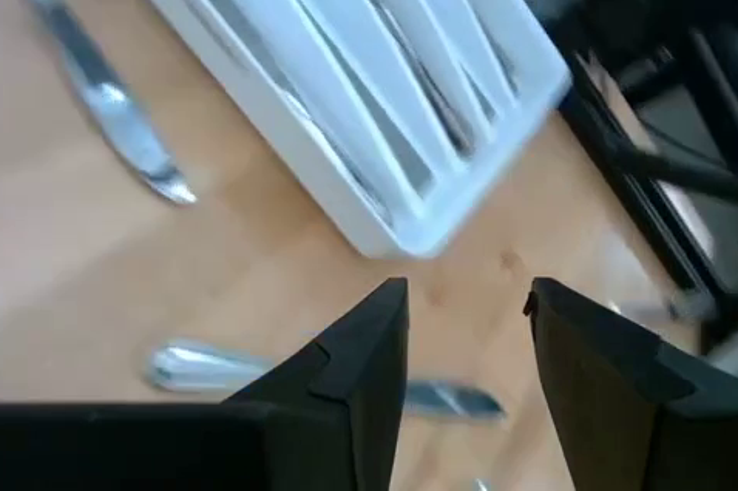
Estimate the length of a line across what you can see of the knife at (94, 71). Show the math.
Physical span ≈ 1.9 cm
Endpoints: (72, 87), (107, 63)
Span in pixels = √((107 − 72)² + (87 − 63)²) = 42 px
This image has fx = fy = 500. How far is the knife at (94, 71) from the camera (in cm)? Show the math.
Distance from the camera = focal length × physical span / span in pixels = 500 × 1.9 / 42 = 22.6 cm
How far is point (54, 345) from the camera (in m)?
0.192
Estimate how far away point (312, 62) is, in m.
0.293
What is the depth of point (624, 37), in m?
0.481
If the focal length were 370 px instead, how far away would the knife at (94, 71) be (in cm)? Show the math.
Distance from the camera = focal length × physical span / span in pixels = 370 × 1.9 / 42 = 16.7 cm
